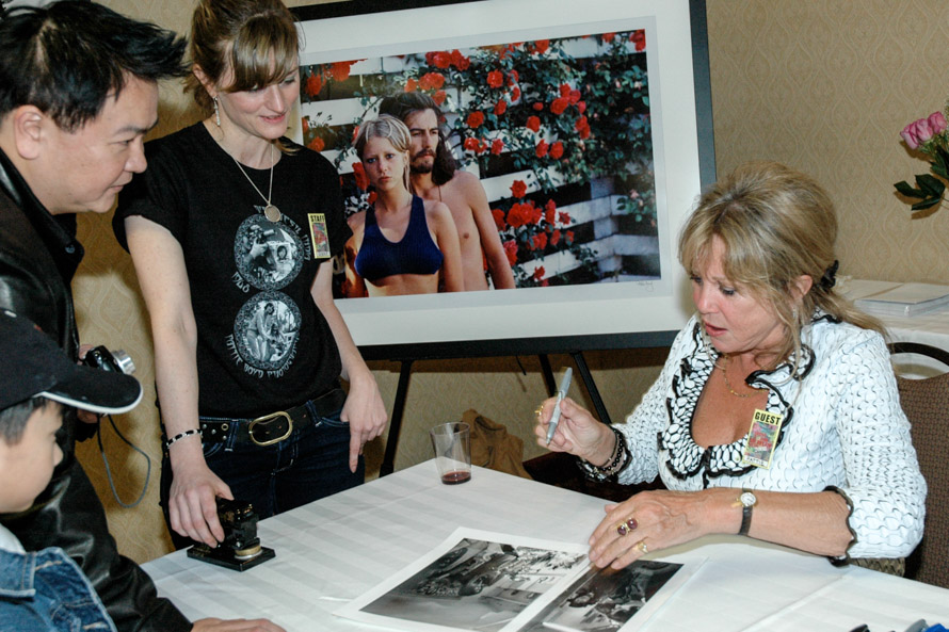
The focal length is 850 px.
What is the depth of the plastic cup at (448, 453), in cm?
173.1
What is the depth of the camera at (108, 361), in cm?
121.1
